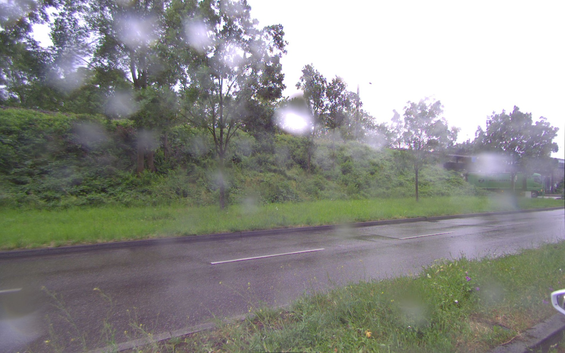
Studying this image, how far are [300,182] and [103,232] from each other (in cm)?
1408

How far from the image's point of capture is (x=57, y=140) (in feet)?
55.3

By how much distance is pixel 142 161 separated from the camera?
17739 millimetres

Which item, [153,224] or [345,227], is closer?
[153,224]

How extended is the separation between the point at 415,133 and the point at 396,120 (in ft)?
5.39

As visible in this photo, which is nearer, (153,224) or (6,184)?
(153,224)

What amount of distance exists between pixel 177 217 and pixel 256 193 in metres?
6.80

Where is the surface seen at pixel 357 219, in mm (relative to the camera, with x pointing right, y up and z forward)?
(3145, -1712, 12580)

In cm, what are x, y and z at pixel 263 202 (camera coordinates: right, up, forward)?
(-114, -127, 1583)

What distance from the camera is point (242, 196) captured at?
55.5ft

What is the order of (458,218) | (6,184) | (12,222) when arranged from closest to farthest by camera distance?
(12,222)
(6,184)
(458,218)

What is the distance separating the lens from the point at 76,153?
16631 mm

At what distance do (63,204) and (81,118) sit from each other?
33.7ft

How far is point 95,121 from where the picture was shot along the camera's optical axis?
19.0 metres

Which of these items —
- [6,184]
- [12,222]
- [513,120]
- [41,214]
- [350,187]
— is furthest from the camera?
[513,120]

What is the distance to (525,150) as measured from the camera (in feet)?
85.7

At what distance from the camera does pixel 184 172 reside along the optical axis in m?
18.3

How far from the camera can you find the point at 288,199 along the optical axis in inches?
674

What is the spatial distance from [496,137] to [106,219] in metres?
33.4

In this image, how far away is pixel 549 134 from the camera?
26.7 meters

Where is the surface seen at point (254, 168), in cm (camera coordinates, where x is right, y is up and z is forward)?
(-221, 69, 2103)

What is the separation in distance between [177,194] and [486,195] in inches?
1108

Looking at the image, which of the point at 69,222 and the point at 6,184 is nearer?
the point at 69,222
